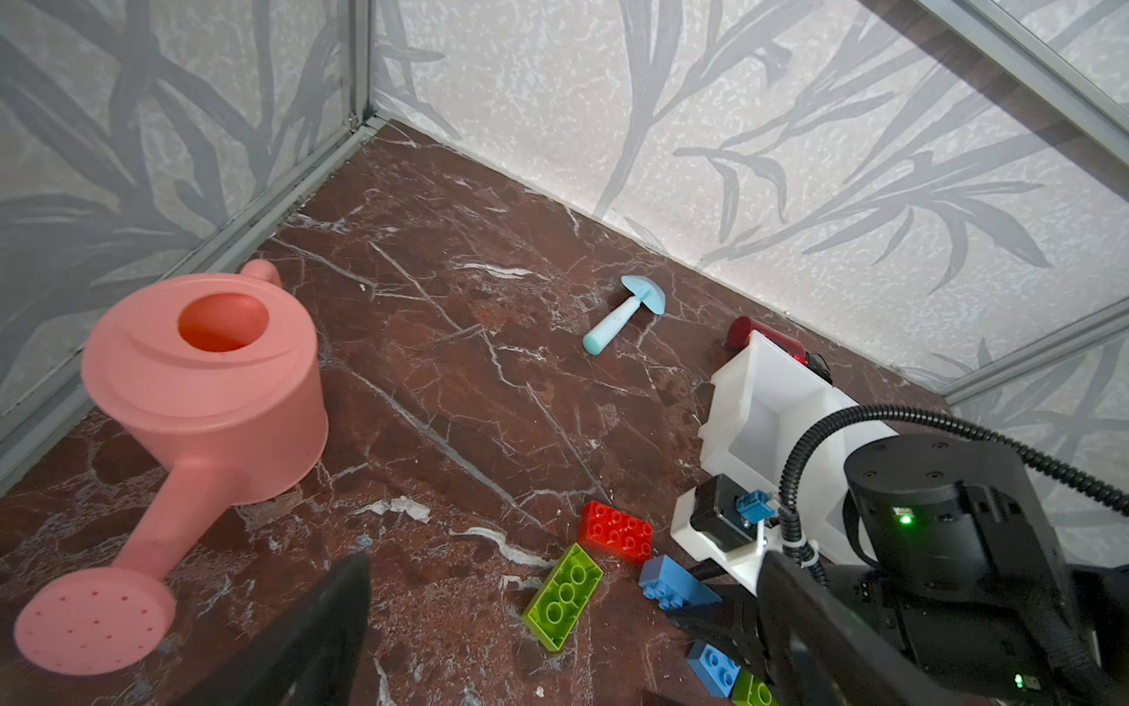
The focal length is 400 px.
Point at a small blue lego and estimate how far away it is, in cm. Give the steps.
Pixel: (668, 584)
Edges: (661, 609), (689, 573)
Size in pixels = √((689 − 661)² + (609 − 573)²) = 46 px
Actual size ≈ 3.6 cm
Distance = focal length × actual size ÷ size in pixels = 400 × 3.6 ÷ 46 = 31.3 cm
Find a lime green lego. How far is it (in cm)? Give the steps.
Pixel: (550, 616)
Edges: (543, 584), (581, 610)
Size in pixels = √((581 − 543)² + (610 − 584)²) = 46 px
Actual size ≈ 3.4 cm
Distance = focal length × actual size ÷ size in pixels = 400 × 3.4 ÷ 46 = 29.6 cm
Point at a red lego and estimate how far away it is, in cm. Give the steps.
Pixel: (613, 533)
Edges: (581, 521), (651, 545)
Size in pixels = √((651 − 581)² + (545 − 521)²) = 74 px
Actual size ≈ 6.6 cm
Distance = focal length × actual size ÷ size in pixels = 400 × 6.6 ÷ 74 = 35.7 cm
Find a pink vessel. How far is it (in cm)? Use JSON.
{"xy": [201, 354], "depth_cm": 20.5}
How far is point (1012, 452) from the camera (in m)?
0.192
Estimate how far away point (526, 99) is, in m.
0.566
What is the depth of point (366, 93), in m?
0.566
